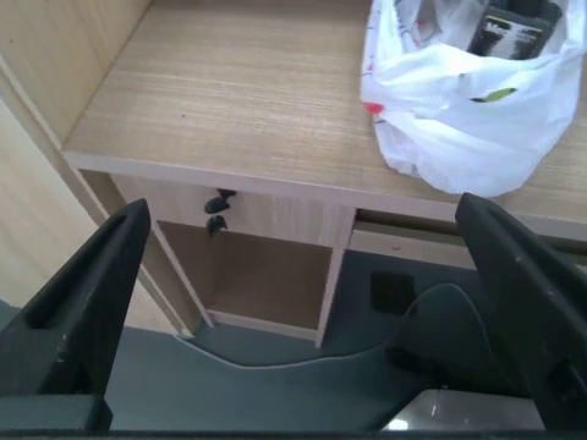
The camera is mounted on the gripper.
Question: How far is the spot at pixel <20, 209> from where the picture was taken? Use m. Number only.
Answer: 0.474

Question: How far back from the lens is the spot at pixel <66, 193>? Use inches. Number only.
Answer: 16.9

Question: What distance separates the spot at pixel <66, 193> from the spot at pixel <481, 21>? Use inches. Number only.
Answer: 17.9

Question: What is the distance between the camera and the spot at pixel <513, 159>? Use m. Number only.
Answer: 0.319

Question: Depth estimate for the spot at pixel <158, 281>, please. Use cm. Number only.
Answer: 68.1

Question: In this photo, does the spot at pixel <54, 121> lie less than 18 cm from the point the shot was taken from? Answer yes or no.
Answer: no

